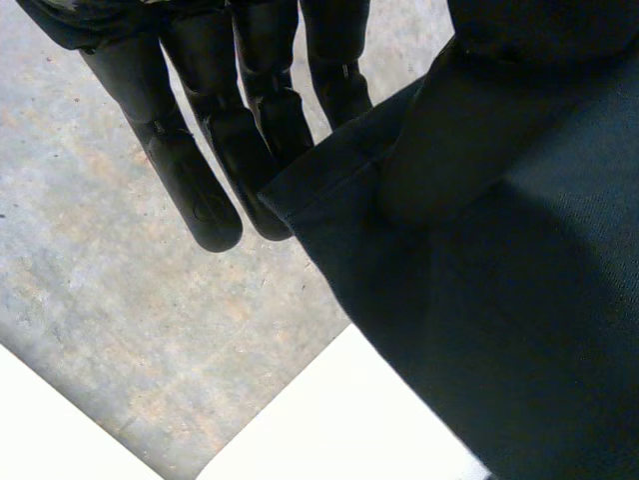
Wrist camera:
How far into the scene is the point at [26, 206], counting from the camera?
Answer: 54 cm, roughly.
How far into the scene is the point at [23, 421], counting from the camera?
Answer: 50 cm, roughly.
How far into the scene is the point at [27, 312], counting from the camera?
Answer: 55 cm, roughly.
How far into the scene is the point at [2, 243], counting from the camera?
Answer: 54 cm, roughly.
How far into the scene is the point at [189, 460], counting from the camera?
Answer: 61 cm, roughly.
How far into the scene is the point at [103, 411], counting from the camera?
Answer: 58 cm, roughly.
